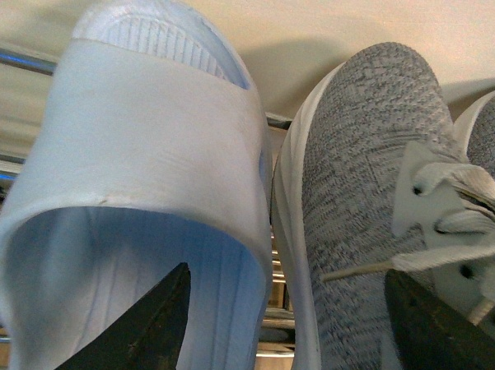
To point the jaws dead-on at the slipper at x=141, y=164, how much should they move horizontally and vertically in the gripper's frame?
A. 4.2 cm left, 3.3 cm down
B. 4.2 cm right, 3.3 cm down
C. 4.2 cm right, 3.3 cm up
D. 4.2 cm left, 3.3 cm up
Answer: D. 4.2 cm left, 3.3 cm up
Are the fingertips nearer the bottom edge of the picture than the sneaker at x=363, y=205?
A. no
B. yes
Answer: B. yes
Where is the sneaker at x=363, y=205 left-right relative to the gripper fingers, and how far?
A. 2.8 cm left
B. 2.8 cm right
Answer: B. 2.8 cm right
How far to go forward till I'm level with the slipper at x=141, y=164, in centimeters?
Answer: 0.7 cm
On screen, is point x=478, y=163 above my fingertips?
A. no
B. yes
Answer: B. yes
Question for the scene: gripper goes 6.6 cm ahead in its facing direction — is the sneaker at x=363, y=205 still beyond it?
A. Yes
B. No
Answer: B. No
